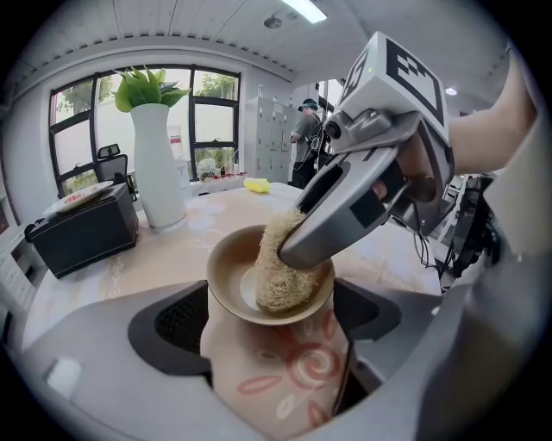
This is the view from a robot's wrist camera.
Quick one: depth of the bowl at (226, 270)? Give it in inches. Use a full sentence.
Relative to the camera, the bowl at (226, 270) sits at a depth of 5.1 in.
Ranking the surface at (330, 309) and the surface at (362, 265) by distance from the camera, which comes out farther? Use a full sentence.
Between the surface at (330, 309) and the surface at (362, 265), the object deeper in the scene is the surface at (362, 265).
Need the closer of the surface at (229, 151) and the surface at (261, 141) to the camera. Use a full sentence.
Comparing how far the surface at (229, 151) and the surface at (261, 141) are from the camera, the nearer is the surface at (261, 141).
Find the distance between the surface at (274, 282) and the camera. Give it in inches. Use a full sentence.
The camera is separated from the surface at (274, 282) by 4.3 in.
Do you think the surface at (318, 234) or the surface at (221, 176) is closer to the camera? Use a full sentence.
Comparing how far the surface at (318, 234) and the surface at (221, 176) are from the camera, the nearer is the surface at (318, 234).
How far apart, point to point, are the bowl at (226, 270) and the surface at (229, 151)? Give it in inches. Use a full sentence.
As the crow flies, the bowl at (226, 270) to the surface at (229, 151) is 113.9 in.
